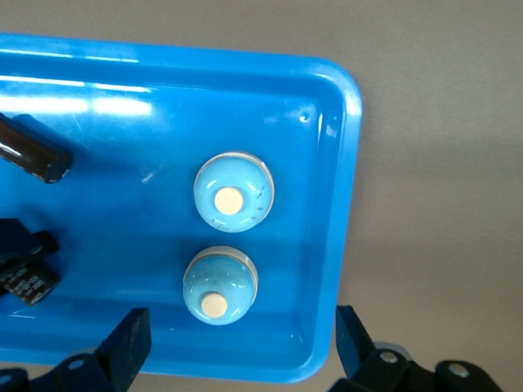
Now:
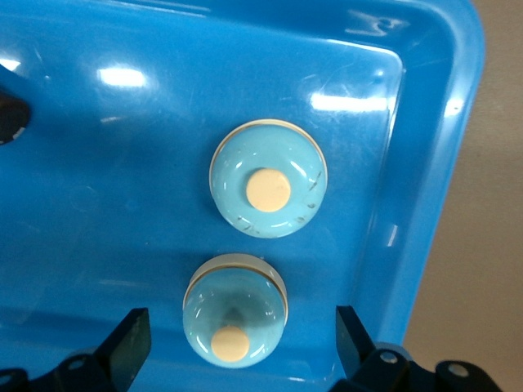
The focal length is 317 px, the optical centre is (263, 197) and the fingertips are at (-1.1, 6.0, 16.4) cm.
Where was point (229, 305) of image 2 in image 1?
[212, 279]
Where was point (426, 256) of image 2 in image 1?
[343, 237]
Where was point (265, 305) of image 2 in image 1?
[236, 278]
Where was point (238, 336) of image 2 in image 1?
[219, 299]
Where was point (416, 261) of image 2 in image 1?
[337, 241]
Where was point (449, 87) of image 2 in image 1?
[343, 125]
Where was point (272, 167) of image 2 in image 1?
[230, 185]
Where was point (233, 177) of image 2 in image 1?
[206, 194]
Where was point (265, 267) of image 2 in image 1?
[238, 253]
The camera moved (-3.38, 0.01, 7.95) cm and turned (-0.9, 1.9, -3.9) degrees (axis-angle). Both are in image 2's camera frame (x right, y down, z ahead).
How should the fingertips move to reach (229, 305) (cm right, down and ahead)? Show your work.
Same point in image 1: (212, 279)
Lens distortion: small
Without the rotation = (212, 279) rotated by (0.9, -1.9, 3.9) degrees = (196, 270)
Parallax in y = 270 - 305 = -35 px
Pixels from centre = 270 - 197 = 73 px
Depth = (focal length × move down - pixels from centre × move ahead) / parallax = (317 × 0.01 - 73 × 7.95) / (-35) = (3.17 - 580.35) / (-35) = -577.18 / (-35) = 16.5 cm
Right of the camera = (x - centre x) × depth / focal length = (229 - 263) × 16.5 / 317 = -1.8 cm
Down from the camera = (y - centre y) × depth / focal length = (305 - 197) × 16.5 / 317 = 5.6 cm
Offset = (right, down, depth) - fingertips = (-1.8, 5.6, 16.5) - (-1.1, 6.0, 16.4) = (-0.7, -0.4, 0.1) cm
Between the fingers? yes
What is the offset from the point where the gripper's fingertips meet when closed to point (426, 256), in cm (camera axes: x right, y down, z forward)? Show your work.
Same point in image 1: (343, 237)
Lens distortion: small
Without the rotation = (343, 237) rotated by (0.9, -1.9, 3.9) degrees = (329, 237)
Parallax in x = 329 - 426 = -97 px
Pixels from centre = 329 - 263 = 66 px
Depth = (focal length × move right - pixels from centre × move ahead) / parallax = (317 × (-3.38) - 66 × 7.95) / (-97) = (-1071.46 - 524.7) / (-97) = -1596.16 / (-97) = 16.5 cm
Right of the camera = (x - centre x) × depth / focal length = (426 - 263) × 16.5 / 317 = 8.5 cm
Down from the camera = (y - centre y) × depth / focal length = (256 - 197) × 16.5 / 317 = 3.1 cm
Offset = (right, down, depth) - fingertips = (8.5, 3.1, 16.5) - (-1.1, 6.0, 16.4) = (9.6, -2.9, 0.1) cm
Between the fingers? no
